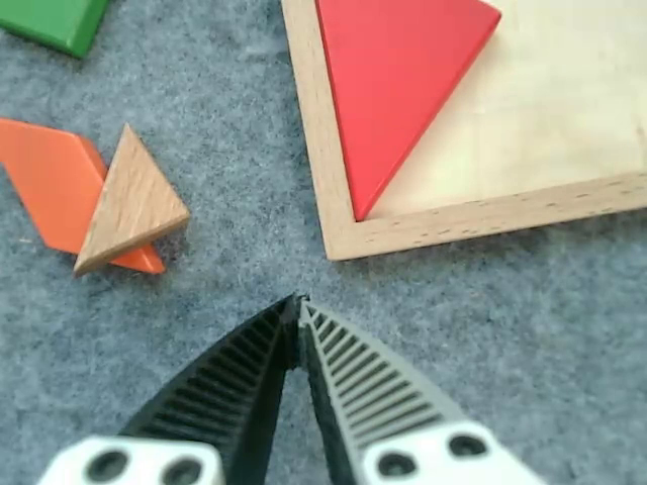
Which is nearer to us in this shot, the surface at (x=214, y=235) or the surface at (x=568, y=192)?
the surface at (x=568, y=192)
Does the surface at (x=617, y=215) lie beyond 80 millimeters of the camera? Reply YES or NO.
YES
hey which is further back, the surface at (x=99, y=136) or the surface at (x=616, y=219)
the surface at (x=99, y=136)
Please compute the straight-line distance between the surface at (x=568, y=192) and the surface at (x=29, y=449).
177 millimeters
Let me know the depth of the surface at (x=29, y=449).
144 millimeters
